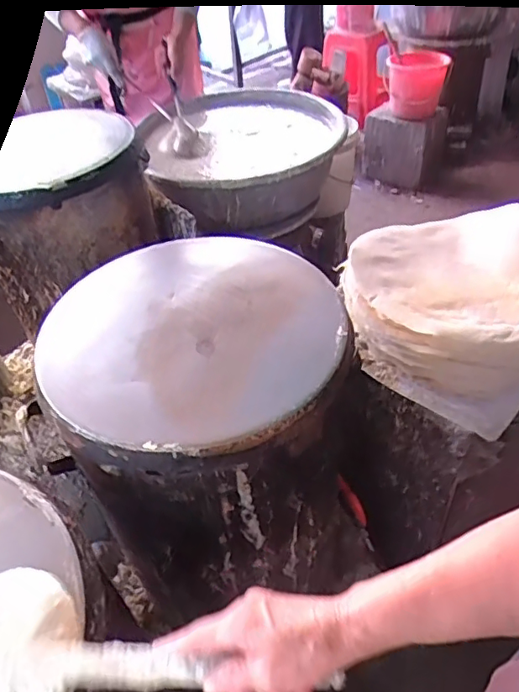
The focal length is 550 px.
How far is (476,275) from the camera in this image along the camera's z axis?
0.924m

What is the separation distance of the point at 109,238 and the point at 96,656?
2.615 feet

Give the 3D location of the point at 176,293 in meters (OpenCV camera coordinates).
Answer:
(-0.108, -0.068, 0.717)

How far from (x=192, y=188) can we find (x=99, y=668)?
3.381ft

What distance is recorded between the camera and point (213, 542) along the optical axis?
27.20 inches

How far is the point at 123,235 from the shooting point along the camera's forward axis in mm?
1058

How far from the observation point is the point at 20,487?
0.545 meters

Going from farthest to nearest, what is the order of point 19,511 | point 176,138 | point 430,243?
point 176,138, point 430,243, point 19,511

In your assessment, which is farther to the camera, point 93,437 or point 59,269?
point 59,269

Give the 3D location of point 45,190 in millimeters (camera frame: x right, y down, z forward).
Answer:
(-370, -270, 954)

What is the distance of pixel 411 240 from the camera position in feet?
3.318

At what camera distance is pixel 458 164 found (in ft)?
7.198

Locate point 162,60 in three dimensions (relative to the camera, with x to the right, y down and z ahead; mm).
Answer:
(-258, -758, 1465)

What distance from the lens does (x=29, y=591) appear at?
1.519 feet

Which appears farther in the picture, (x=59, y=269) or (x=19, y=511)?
(x=59, y=269)

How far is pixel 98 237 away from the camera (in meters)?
1.044

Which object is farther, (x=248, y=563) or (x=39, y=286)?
(x=39, y=286)

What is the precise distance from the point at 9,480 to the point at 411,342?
22.34 inches

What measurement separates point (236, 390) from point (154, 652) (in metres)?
0.284

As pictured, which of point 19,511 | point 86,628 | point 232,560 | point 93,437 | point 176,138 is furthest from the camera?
point 176,138

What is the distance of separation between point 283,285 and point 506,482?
85.6 cm

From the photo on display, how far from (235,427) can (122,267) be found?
314 mm

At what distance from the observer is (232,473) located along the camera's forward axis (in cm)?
59.4
